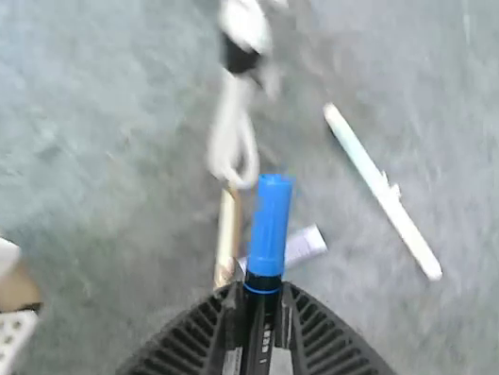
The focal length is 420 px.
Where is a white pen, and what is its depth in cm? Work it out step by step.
Pixel: (380, 189)
Opposite edges: (329, 104), (441, 276)
Span in the image = sqrt((441 - 329)**2 + (276 - 104)**2) = 205 px
True span ~ 15.8 cm
Depth = focal length * true span / span in the image = 420 * 15.8 / 205 = 32.4 cm
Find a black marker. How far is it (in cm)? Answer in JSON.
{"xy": [269, 222], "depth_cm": 12.7}
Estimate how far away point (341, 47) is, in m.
0.348
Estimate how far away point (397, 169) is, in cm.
33.6
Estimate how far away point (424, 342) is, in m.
0.314
